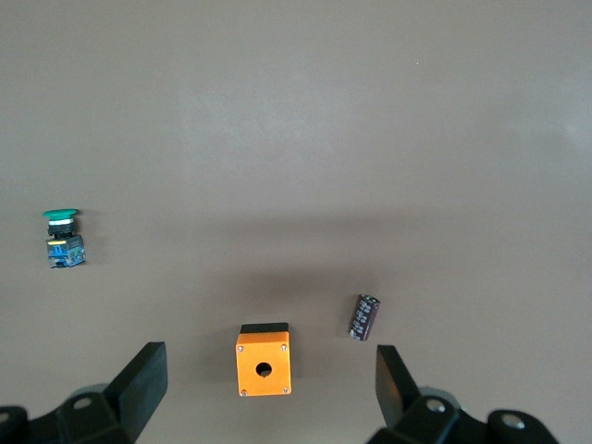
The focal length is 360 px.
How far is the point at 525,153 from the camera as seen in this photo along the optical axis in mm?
511

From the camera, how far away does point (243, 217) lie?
51.3 cm

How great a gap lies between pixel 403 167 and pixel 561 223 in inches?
10.12

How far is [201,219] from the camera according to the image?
51.1 centimetres

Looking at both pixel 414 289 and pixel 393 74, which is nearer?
pixel 393 74

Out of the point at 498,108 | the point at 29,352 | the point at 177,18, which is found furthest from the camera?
the point at 29,352

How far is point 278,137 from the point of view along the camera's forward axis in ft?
1.626

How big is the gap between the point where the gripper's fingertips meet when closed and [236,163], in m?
0.373

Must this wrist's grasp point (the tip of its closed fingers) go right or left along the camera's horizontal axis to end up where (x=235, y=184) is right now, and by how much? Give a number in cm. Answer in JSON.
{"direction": "left", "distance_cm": 7.8}

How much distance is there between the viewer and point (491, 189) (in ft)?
1.701

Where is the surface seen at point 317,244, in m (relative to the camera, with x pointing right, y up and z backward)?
(0.028, -0.031, -0.523)

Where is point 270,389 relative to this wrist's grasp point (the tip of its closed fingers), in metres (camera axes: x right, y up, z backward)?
(-0.028, -0.170, -0.328)

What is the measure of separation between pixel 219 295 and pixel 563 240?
52.4 centimetres

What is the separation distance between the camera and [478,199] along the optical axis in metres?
0.520

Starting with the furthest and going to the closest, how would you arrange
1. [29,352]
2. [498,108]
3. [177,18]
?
[29,352] → [498,108] → [177,18]

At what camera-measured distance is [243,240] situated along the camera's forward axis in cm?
51.9

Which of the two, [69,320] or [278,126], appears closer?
[278,126]

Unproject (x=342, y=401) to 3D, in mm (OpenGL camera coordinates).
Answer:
(71, -285, -569)

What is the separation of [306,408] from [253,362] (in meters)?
0.154

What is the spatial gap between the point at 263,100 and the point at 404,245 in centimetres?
29.0

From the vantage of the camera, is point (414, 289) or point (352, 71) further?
point (414, 289)

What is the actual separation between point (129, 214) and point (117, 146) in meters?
0.095

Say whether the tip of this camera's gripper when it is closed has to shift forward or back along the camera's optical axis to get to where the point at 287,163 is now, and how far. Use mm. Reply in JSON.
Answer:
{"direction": "forward", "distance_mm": 338}

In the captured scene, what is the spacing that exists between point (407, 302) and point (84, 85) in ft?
1.803

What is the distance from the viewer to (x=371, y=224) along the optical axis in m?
0.521

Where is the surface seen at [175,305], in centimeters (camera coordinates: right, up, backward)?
(-18.3, -12.3, -53.2)

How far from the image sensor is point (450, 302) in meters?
0.546
